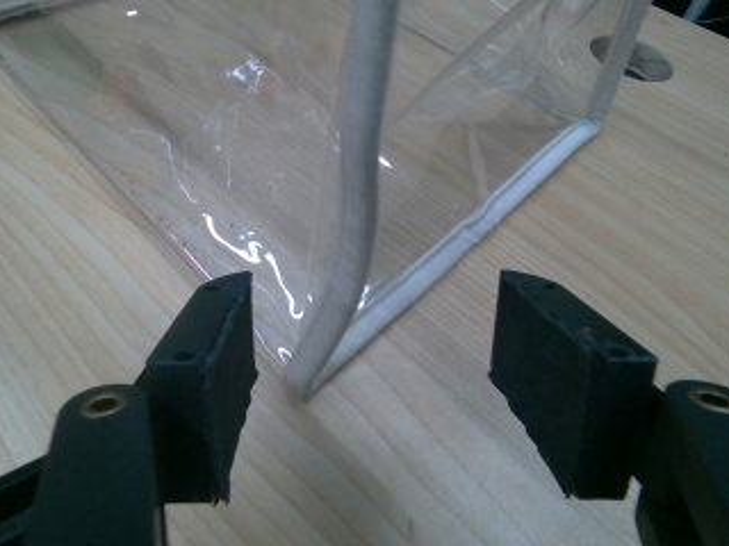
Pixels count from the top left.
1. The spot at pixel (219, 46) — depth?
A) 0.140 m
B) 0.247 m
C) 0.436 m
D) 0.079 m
B
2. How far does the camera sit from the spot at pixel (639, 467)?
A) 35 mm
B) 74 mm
B
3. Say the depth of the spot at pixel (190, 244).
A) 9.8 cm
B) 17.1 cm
B
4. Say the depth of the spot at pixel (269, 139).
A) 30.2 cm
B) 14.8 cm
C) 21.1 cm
C
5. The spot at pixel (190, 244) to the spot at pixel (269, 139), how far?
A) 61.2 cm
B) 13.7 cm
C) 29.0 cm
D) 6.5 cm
D
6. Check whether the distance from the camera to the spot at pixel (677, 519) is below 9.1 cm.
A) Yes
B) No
A
